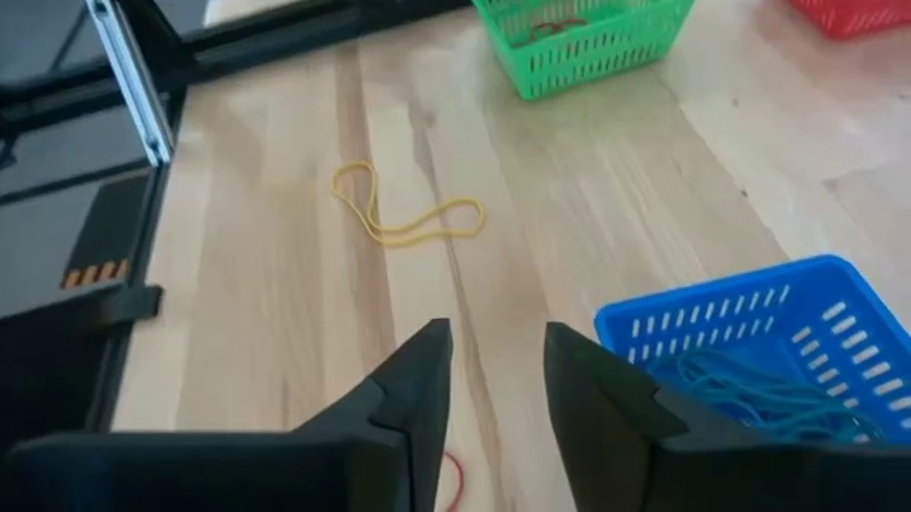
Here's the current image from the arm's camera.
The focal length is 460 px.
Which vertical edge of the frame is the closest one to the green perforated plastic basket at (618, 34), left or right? right
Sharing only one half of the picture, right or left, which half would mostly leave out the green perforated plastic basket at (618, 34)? left
